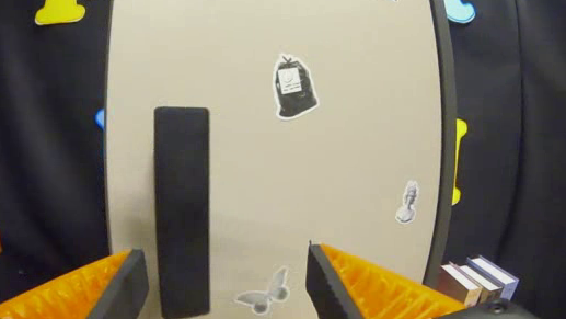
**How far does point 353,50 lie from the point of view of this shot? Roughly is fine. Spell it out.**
Twelve inches

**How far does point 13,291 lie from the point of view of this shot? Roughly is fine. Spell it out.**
Thirty-three inches

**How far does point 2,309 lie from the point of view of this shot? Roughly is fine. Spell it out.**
Three inches

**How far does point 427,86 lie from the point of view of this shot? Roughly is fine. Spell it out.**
Sixteen inches

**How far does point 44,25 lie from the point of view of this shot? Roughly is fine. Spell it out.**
Thirty-three inches

